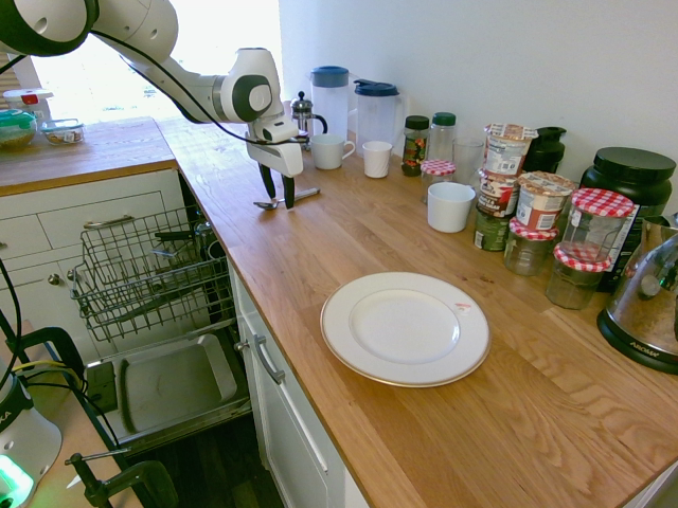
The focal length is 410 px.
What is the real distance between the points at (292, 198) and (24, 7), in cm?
62.0
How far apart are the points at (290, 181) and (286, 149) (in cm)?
9.4
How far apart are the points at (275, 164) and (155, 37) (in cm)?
37.9
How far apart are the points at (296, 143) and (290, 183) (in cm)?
10.3
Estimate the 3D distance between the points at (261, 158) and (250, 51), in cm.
24.2
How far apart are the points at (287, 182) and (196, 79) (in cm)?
27.5
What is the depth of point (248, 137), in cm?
98.0
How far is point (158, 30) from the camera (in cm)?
56.7
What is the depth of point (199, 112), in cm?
80.2
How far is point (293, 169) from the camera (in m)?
0.883
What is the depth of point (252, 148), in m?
0.988
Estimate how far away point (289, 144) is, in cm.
86.6
